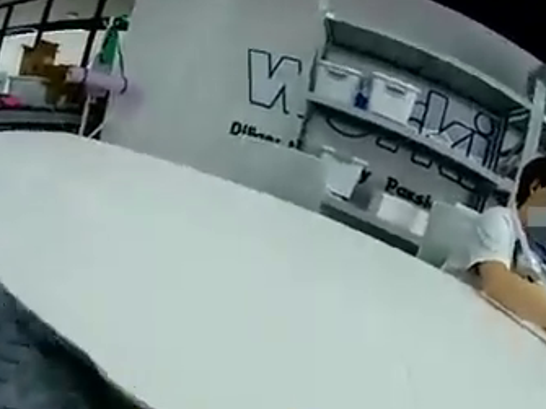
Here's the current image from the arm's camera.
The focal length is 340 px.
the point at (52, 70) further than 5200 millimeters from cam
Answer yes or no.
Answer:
no
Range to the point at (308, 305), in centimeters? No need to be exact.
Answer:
The camera is 38 centimeters from the point at (308, 305).
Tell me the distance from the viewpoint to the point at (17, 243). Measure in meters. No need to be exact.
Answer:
The point at (17, 243) sits about 0.27 meters away.
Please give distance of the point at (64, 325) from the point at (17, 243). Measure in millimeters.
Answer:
approx 143 millimeters
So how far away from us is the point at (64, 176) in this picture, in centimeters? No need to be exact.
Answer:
About 55 centimeters.
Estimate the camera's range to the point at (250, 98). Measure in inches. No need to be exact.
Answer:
The depth is 104 inches.
